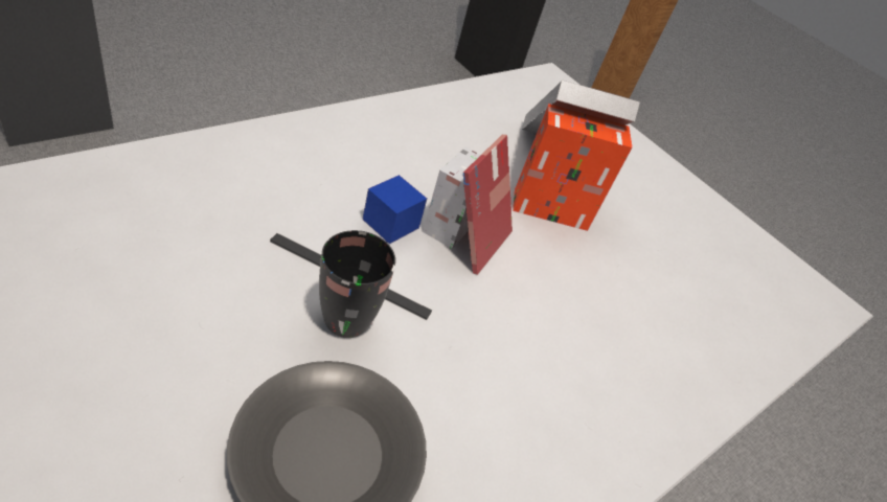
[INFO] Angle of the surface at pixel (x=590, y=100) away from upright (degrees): 42
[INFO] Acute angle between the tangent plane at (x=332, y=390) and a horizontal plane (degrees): 29
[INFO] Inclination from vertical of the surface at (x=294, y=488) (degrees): 89
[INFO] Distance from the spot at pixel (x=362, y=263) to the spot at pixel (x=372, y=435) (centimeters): 16
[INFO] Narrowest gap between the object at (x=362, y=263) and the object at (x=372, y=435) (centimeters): 3
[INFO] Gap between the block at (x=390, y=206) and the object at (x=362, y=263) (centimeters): 9
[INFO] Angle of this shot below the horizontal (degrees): 44
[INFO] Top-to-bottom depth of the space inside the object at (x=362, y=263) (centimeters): 8
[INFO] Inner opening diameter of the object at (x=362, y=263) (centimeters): 6
